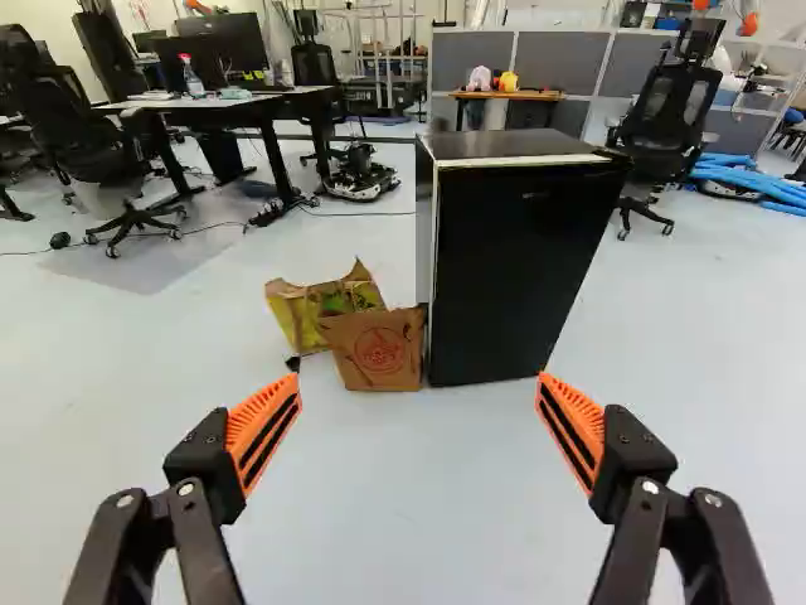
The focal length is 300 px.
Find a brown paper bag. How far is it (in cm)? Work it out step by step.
Position in the image: (375, 345)
Edge pixels: (331, 349), (421, 349)
Size in pixels = 421 - 331 = 90 px
Actual size ≈ 31.4 cm
Distance = focal length × actual size / size in pixels = 300 × 31.4 / 90 = 104.7 cm
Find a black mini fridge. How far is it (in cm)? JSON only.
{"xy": [516, 204], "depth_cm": 70.3}
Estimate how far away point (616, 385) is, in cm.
114.2
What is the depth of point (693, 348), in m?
1.289
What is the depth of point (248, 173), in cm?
317.8
